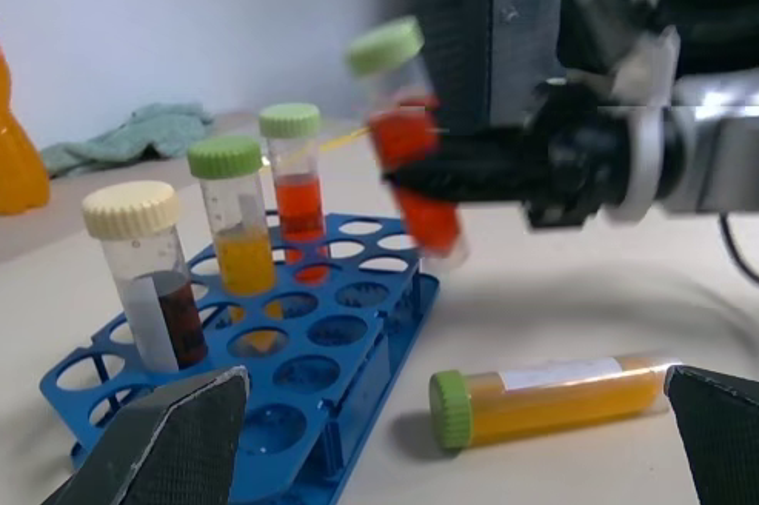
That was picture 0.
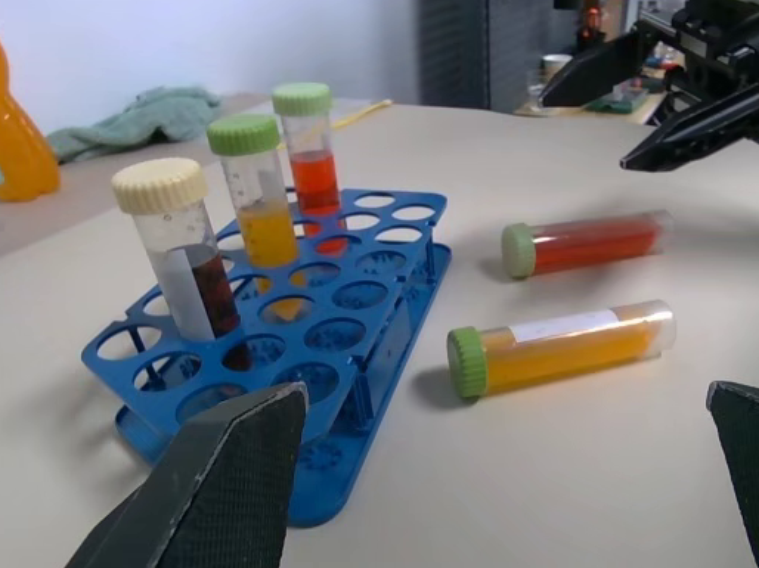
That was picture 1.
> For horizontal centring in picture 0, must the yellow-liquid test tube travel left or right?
left
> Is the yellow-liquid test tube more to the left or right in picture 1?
right
